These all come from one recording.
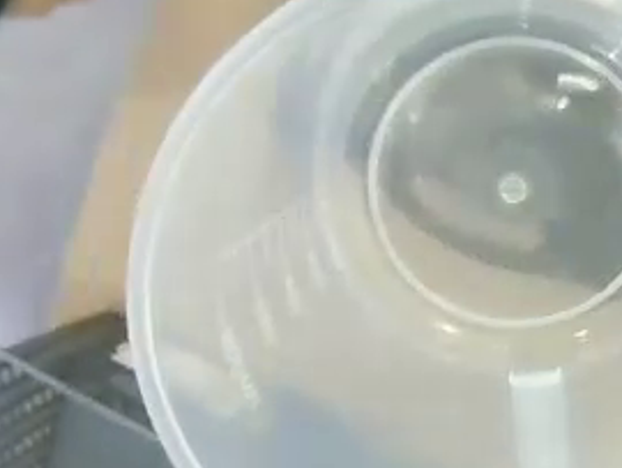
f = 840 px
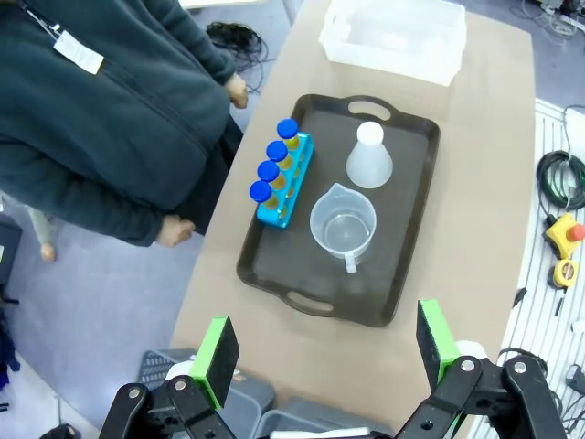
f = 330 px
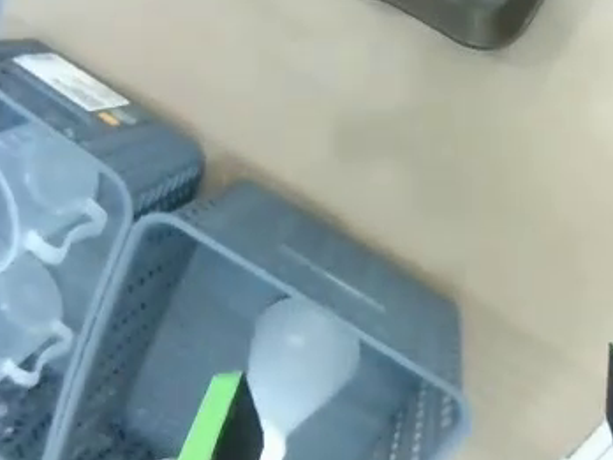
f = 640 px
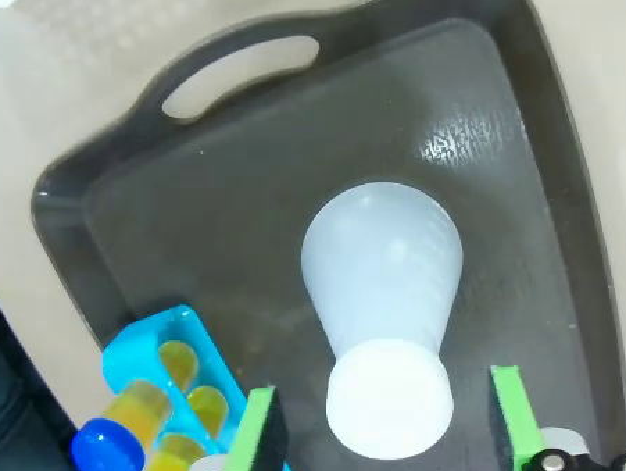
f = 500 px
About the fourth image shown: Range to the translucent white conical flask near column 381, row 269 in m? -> 0.194
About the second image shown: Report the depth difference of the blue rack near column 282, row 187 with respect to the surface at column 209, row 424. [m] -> 0.489
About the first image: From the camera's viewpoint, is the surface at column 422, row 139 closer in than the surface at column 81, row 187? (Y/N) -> Y.
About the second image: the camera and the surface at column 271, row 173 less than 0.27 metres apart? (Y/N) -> N.
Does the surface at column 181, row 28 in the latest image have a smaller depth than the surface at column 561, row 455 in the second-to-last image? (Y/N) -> Y.
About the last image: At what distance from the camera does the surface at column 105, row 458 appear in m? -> 0.195
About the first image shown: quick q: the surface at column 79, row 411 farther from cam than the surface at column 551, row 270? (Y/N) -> Y.
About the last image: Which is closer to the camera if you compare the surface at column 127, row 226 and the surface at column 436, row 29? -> surface at column 436, row 29
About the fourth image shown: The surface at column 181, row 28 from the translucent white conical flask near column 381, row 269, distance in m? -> 0.166
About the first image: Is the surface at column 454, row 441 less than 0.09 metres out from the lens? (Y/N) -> N.
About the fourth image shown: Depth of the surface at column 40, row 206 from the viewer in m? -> 0.256
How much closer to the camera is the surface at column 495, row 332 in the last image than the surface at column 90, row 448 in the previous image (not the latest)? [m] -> 0.250
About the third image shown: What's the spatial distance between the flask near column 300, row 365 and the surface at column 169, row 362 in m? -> 0.166
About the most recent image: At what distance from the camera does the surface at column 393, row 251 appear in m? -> 0.206
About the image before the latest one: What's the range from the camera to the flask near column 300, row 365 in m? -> 0.424
